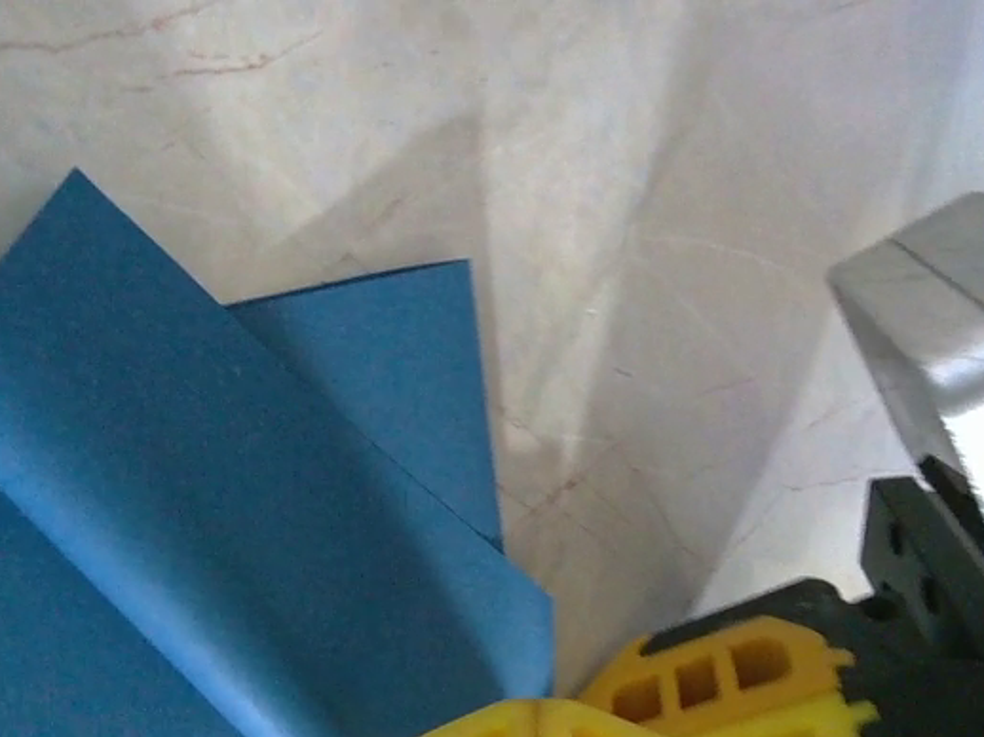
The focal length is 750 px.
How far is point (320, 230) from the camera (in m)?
0.092
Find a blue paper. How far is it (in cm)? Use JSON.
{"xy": [327, 603], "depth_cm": 9.8}
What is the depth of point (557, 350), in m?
0.126
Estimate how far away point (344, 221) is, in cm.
9.4
